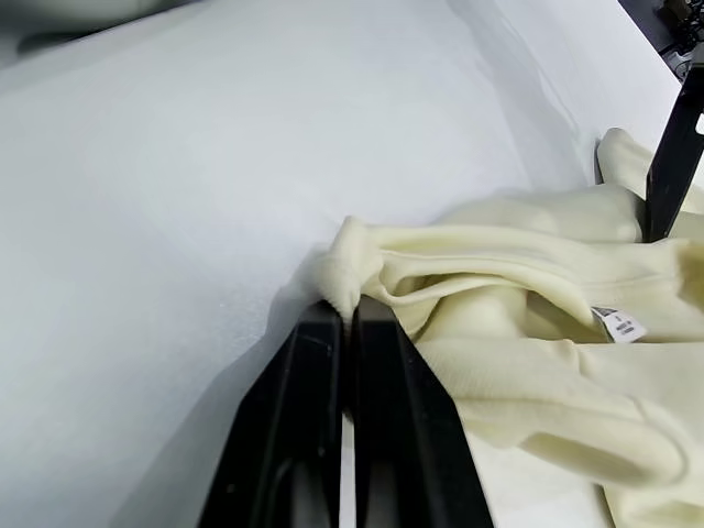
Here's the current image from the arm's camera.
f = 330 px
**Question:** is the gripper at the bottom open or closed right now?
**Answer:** it's closed, with its tips pinched together.

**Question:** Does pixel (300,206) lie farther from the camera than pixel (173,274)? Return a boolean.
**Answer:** true

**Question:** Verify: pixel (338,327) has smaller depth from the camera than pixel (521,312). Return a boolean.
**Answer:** true

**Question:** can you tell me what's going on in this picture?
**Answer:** a black gripper is pinching a bunched-up, pale yellow piece of clothing on a white surface, with another black tool touching it on the right.

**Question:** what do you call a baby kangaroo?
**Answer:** a joey

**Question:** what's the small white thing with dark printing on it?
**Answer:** it looks like a clothing label.

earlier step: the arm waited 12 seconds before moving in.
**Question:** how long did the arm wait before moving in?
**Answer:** it waited 12 seconds.

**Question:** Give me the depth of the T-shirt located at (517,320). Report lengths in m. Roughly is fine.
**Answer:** 0.11

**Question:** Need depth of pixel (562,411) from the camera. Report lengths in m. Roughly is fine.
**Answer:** 0.08

